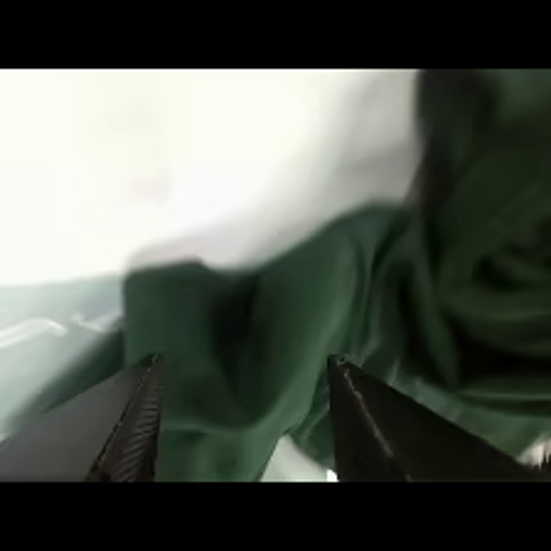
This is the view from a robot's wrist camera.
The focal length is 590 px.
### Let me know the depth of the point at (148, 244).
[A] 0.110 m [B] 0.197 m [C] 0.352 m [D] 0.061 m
B

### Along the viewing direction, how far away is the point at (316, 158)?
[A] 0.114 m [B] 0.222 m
B

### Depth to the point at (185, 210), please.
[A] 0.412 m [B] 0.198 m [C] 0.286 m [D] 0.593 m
B

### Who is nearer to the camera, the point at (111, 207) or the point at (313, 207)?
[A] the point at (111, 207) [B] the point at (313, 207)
A

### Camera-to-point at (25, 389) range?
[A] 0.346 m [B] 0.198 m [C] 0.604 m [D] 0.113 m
B

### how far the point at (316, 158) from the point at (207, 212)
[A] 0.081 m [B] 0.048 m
B

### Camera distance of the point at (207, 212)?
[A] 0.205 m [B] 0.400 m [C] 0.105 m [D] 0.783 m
A

